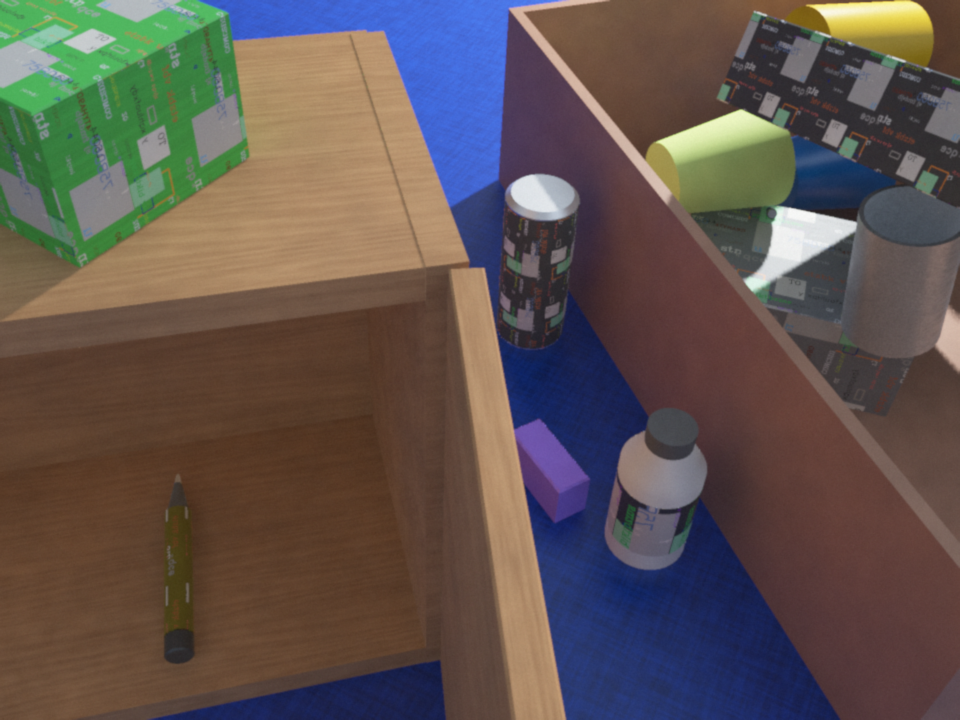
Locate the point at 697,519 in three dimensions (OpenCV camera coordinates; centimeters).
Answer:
(14.8, 10.8, 68.5)

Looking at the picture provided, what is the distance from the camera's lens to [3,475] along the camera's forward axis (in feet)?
2.192

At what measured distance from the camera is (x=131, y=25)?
37.6 centimetres

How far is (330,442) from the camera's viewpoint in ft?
2.292

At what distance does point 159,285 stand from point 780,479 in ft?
1.247

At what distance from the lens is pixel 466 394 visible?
0.342 meters

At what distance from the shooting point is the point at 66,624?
1.946 feet

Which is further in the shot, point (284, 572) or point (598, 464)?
point (598, 464)

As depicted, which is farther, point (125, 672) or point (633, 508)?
point (633, 508)

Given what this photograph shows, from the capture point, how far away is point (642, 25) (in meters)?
0.884

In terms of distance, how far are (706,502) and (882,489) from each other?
0.643 ft

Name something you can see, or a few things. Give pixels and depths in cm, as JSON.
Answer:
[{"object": "can", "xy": [536, 260], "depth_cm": 72.6}, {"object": "block", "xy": [550, 471], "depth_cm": 66.5}]

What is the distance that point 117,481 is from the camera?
2.192 feet

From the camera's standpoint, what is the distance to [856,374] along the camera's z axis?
2.412 feet

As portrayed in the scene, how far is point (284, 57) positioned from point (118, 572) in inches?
12.98

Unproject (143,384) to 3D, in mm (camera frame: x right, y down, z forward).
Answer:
(-215, 16, 647)

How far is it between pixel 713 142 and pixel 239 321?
1.559 feet

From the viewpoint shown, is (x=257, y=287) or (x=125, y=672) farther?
(x=125, y=672)
